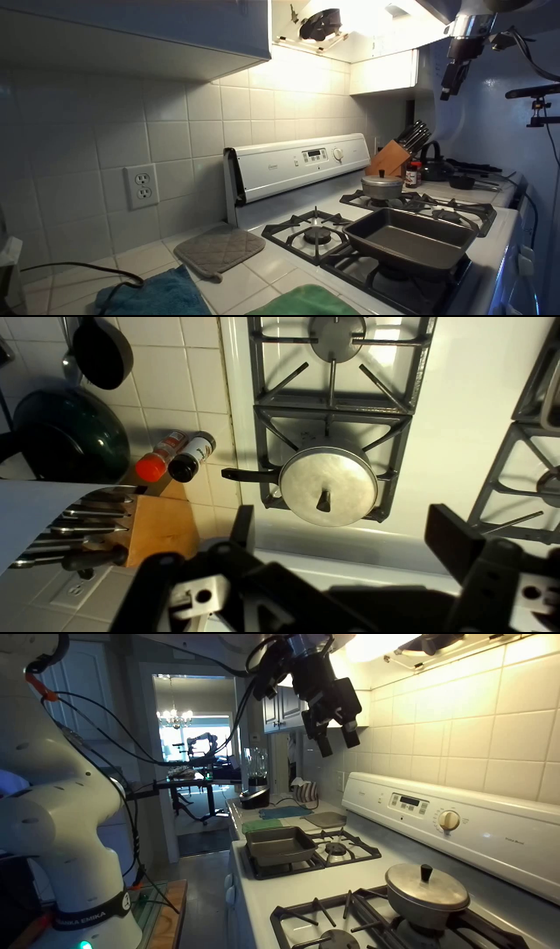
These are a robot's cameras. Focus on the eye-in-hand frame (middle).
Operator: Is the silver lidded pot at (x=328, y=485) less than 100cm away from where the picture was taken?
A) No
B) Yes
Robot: B
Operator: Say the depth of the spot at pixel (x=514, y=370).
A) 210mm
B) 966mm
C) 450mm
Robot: C
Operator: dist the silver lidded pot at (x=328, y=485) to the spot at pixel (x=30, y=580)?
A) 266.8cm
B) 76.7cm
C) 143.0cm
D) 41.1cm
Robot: B
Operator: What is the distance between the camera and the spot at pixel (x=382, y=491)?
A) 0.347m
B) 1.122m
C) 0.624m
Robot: C
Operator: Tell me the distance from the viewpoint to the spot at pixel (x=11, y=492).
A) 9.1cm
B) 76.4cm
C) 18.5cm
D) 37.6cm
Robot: D
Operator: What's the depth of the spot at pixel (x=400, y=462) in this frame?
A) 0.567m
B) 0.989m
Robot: A
